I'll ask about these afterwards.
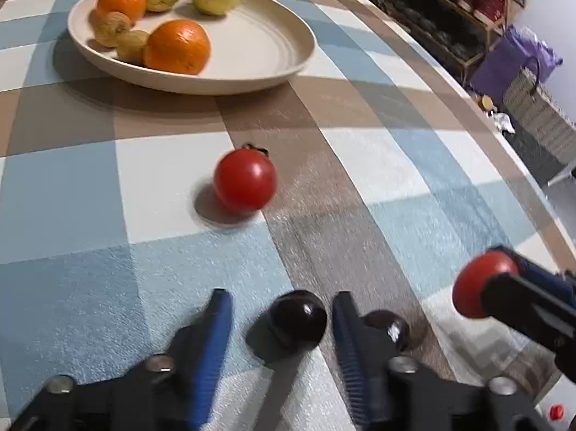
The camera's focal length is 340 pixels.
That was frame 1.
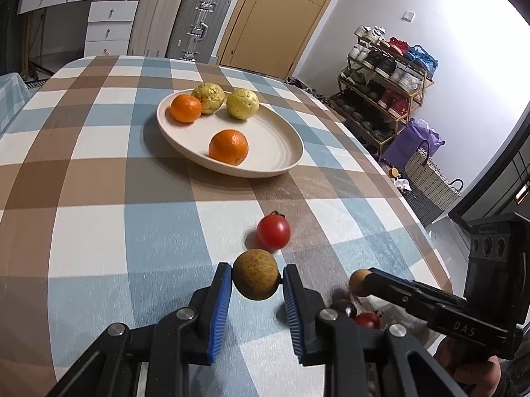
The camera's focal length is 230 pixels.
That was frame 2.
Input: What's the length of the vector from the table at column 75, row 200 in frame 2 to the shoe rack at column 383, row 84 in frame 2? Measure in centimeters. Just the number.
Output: 199
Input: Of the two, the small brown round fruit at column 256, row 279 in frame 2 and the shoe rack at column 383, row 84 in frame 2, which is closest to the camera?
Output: small brown round fruit
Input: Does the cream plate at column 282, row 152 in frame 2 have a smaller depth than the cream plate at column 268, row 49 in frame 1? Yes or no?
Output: no
